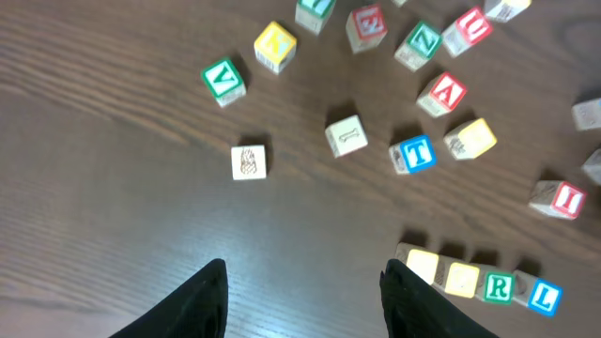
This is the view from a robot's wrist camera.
- what is distance of the yellow-topped cube at (462, 278) to the camera
Answer in inches. No need to be exact. Answer in a sentence.
- The photo places the yellow-topped cube at (462, 278) at a depth of 12 in.
- Does the ray from the fingers go within 0.8 in of the plain-topped cube at (345, 134)?
- no
- In the left-right direction, how far is the yellow-topped cube at (462, 278) from the fingers? Answer in inches. No need to be exact. Answer in a sentence.
- Centering the tool tip on the yellow-topped cube at (462, 278) calls for a sideways translation of 6 in right.
- How much further along its pointing direction must the tool tip go to reach the level of the plain-topped cube at (345, 134)? Answer in inches. No need to be exact. Answer in a sentence.
- Projected onto the approach axis, the distance from the fingertips to the plain-topped cube at (345, 134) comes to 8 in.
